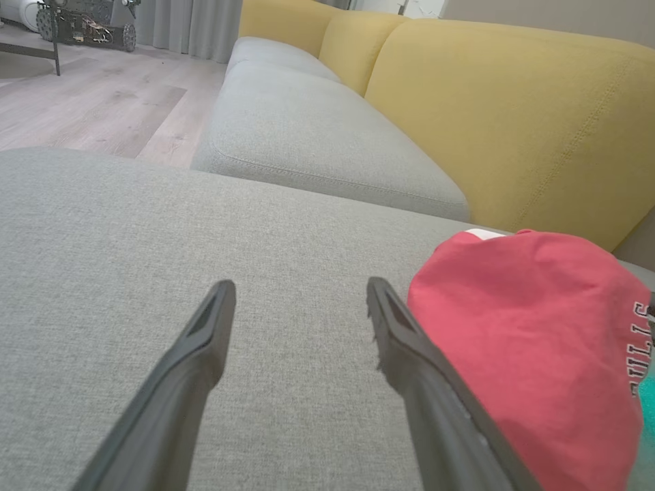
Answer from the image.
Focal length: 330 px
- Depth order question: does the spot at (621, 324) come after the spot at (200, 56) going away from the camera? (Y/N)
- N
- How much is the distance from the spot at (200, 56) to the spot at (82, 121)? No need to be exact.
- 8 feet
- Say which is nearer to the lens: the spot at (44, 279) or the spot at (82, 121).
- the spot at (44, 279)
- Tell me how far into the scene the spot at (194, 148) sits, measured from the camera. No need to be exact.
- 4 feet
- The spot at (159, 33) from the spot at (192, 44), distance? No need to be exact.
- 1 foot
